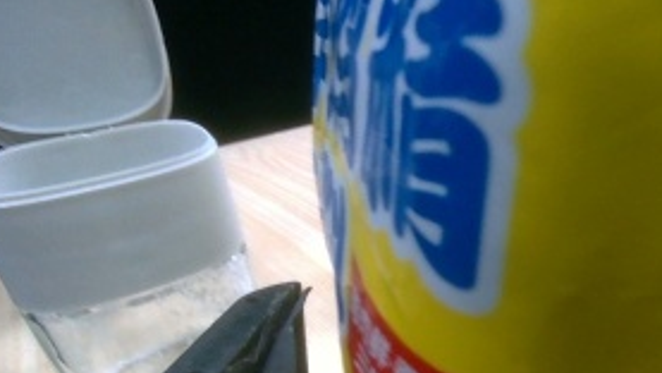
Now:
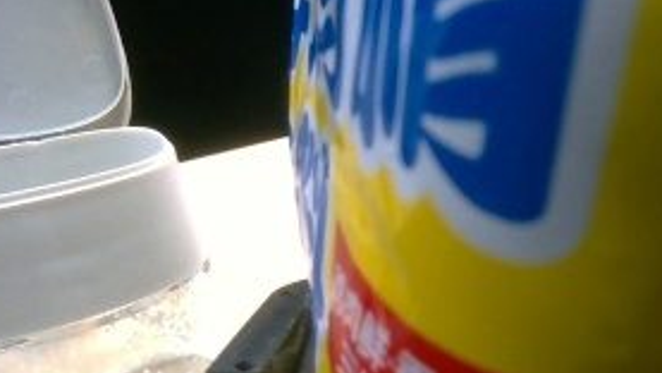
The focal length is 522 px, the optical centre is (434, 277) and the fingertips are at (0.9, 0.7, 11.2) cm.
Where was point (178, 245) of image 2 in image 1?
[217, 229]
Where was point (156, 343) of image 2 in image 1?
[200, 316]
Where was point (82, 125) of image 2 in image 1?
[128, 118]
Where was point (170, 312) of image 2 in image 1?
[212, 288]
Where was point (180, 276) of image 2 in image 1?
[220, 256]
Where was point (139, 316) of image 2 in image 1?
[186, 292]
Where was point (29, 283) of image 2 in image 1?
[87, 262]
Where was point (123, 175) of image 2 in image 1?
[172, 167]
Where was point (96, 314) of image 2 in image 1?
[148, 289]
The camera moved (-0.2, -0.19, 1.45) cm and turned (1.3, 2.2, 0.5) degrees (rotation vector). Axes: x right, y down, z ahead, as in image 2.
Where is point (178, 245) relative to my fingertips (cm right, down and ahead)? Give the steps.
Same point in image 1: (217, 229)
Lens distortion: small
With the camera's turn undone = (217, 229) rotated by (-1.3, -2.2, -0.5) degrees = (193, 242)
Disparity in x = 193 − 178 = 15 px
Pixels from centre = 193 − 434 = -241 px
Depth = (focal length × move right − pixels from centre × move ahead) ÷ disparity = (522 × (-0.2) − (-241) × 1.45) ÷ 15 = (-104.4 − (-349.45)) ÷ 15 = 245.05 ÷ 15 = 16.3 cm
Right of the camera = (x − centre x) × depth ÷ focal length = (178 − 434) × 16.3 ÷ 522 = -8.0 cm
Down from the camera = (y − centre y) × depth ÷ focal length = (245 − 277) × 16.3 ÷ 522 = -1.0 cm
From the fingertips = (right, down, depth) − fingertips = (-8.0, -1.0, 16.3) − (0.9, 0.7, 11.2) = (-8.9, -1.7, 5.1) cm
Between the fingers? no
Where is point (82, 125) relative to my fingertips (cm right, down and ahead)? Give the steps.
Same point in image 1: (128, 118)
Lens distortion: small
With the camera's turn undone = (128, 118) rotated by (-1.3, -2.2, -0.5) degrees = (101, 130)
Disparity in x = 101 − 82 = 19 px
Pixels from centre = 101 − 434 = -333 px
Depth = (focal length × move right − pixels from centre × move ahead) ÷ disparity = (522 × (-0.2) − (-333) × 1.45) ÷ 19 = (-104.4 − (-482.85)) ÷ 19 = 378.45 ÷ 19 = 19.9 cm
Right of the camera ≈ -13.6 cm
Down from the camera ≈ -5.9 cm
From the fingertips = (right, down, depth) − fingertips = (-13.6, -5.9, 19.9) − (0.9, 0.7, 11.2) = (-14.5, -6.6, 8.7) cm
Between the fingers? no
